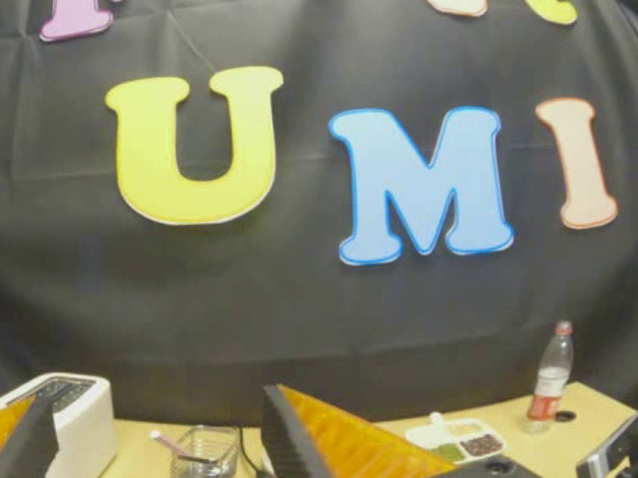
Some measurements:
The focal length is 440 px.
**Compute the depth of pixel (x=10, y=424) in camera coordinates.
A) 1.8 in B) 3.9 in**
B

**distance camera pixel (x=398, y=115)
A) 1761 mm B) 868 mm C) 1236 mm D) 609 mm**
B

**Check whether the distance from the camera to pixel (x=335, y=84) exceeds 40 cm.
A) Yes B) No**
A

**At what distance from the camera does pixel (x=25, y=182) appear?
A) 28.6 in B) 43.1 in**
A

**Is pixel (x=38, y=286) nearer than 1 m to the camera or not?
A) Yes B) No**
A

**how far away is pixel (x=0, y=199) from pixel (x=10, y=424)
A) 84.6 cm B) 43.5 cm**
A

